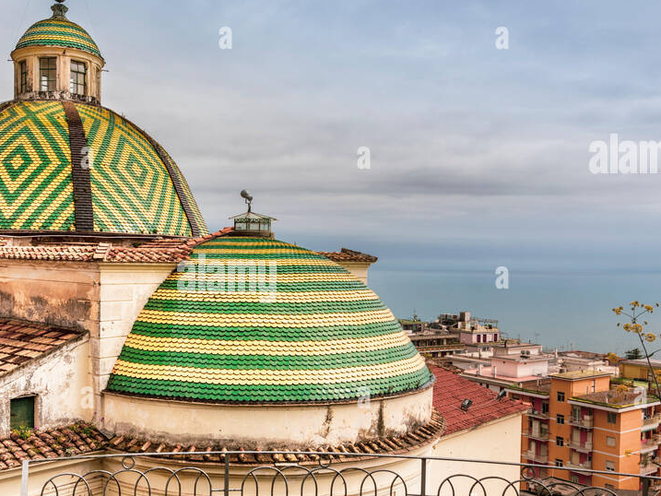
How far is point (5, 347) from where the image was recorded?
10.8 m

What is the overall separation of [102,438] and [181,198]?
9390mm

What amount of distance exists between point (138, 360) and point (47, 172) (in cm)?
732

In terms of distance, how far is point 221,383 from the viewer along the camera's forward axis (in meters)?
10.6

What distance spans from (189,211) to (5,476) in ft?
35.8

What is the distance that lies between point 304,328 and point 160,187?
823 cm

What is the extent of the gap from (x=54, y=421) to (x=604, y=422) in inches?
1460

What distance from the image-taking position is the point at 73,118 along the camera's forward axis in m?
17.4

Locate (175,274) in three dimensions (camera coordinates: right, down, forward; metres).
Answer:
(-3.17, 0.53, 12.54)

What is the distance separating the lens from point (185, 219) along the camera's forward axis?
18.2 m

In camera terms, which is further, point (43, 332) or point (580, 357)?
point (580, 357)

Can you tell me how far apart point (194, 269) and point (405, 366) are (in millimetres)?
4679

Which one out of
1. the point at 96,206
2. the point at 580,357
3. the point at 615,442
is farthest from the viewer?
the point at 580,357

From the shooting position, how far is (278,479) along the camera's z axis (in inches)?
399

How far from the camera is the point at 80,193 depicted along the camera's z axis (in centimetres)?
1541

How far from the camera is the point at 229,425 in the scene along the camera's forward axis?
1031 cm

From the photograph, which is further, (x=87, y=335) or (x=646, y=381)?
(x=646, y=381)

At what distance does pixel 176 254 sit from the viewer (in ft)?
40.8

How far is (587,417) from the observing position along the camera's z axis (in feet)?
133

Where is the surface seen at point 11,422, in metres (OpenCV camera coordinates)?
(-5.39, 2.93, 9.71)

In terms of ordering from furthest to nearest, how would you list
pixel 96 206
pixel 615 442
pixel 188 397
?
pixel 615 442 → pixel 96 206 → pixel 188 397

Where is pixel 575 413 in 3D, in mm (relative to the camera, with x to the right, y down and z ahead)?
(14951, 10402, 41046)
